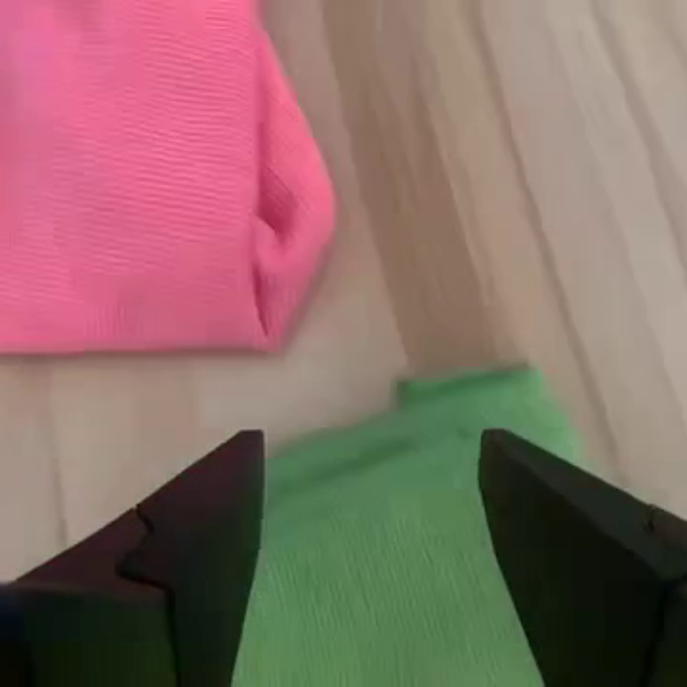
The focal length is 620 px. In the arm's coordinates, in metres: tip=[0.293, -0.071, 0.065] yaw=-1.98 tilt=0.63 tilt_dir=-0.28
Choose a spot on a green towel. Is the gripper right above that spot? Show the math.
Green towel: pixel (386, 554)
Where the gripper would land: (383, 478)
Gap right in the image ≈ 0.000 m
Gap up in the image ≈ -0.022 m
Image right, in the arm's axes = (cos(yaw), sin(yaw)) = (cos(-1.98), sin(-1.98)) = (-0.398, -0.917)
Image up, in the arm's axes = (-sin(yaw), cos(yaw)) = (0.917, -0.398)
Move = gap right × image right + gap up × image up = 0.000 × (-0.398, -0.917) + (-0.022) × (0.917, -0.398) = (-0.020, 0.009) m
Goal = tip + move = (0.293, -0.071) + (-0.020, 0.009) = (0.273, -0.062) m
Distance to move = √((-0.020)² + 0.009²) = 0.022 m
Lined up (within 0.02 m)? 0.022 ≥ 0.02, so no
